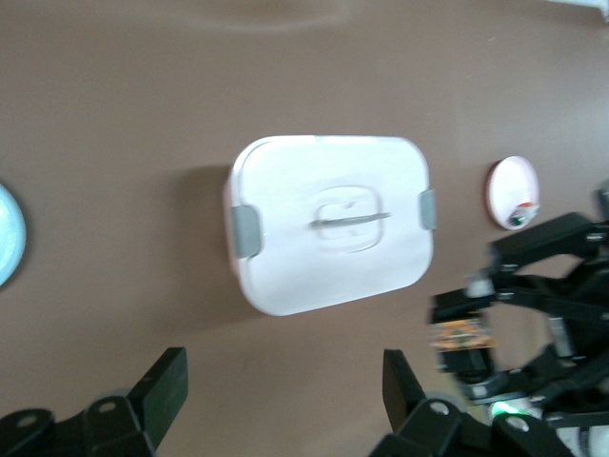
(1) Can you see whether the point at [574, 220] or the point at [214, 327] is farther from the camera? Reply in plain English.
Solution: Looks like the point at [214, 327].
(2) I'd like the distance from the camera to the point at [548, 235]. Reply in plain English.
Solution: Maybe 0.304 meters.
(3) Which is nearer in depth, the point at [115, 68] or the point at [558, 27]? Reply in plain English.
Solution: The point at [115, 68] is the nearer one.
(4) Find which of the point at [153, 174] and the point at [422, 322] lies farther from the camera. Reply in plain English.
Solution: That's the point at [422, 322].
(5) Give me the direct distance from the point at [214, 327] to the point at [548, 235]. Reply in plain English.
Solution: Roughly 0.488 meters.
